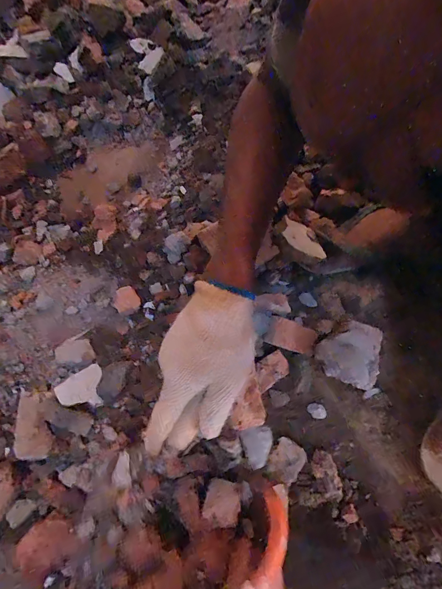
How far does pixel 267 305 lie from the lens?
19.43 inches

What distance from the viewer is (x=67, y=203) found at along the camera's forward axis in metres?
0.603

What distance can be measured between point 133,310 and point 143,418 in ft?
0.526

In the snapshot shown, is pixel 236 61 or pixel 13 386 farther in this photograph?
pixel 236 61

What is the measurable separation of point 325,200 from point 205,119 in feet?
0.930

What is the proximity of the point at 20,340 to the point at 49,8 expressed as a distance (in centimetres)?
70.6

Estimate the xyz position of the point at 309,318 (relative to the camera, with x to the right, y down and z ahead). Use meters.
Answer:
(0.145, 0.039, 0.537)

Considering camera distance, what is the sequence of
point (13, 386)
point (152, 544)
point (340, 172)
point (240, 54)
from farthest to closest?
point (240, 54), point (340, 172), point (13, 386), point (152, 544)

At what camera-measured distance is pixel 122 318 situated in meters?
0.522

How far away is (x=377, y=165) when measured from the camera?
0.536 metres

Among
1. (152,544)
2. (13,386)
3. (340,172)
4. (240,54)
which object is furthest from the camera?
(240,54)

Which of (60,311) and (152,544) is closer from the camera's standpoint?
(152,544)

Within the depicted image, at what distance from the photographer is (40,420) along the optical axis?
0.447 meters

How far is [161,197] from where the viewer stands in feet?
1.893

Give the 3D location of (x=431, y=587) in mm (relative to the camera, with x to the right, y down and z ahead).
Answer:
(273, 379, 422)

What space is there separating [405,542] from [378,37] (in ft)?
2.289

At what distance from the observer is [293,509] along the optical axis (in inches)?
17.62

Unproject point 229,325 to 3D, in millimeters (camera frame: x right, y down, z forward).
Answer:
(7, 29, 299)

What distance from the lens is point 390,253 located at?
0.535 metres

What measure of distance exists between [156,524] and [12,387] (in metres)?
0.309

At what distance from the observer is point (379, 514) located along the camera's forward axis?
0.453 meters

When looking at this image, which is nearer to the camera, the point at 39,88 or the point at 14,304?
the point at 14,304

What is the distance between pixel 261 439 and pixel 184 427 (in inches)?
6.00
